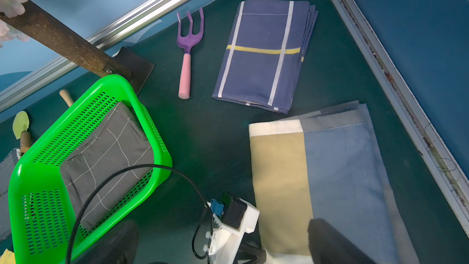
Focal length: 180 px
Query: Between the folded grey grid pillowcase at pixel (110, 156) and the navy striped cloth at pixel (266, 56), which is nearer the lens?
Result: Closer: the navy striped cloth
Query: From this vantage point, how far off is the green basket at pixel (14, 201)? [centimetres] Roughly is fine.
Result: The depth is 41 centimetres.
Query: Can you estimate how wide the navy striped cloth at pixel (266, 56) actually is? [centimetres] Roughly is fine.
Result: My estimate is 17 centimetres.
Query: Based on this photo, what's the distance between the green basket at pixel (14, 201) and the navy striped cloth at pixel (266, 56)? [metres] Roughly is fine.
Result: It comes to 0.63 metres.
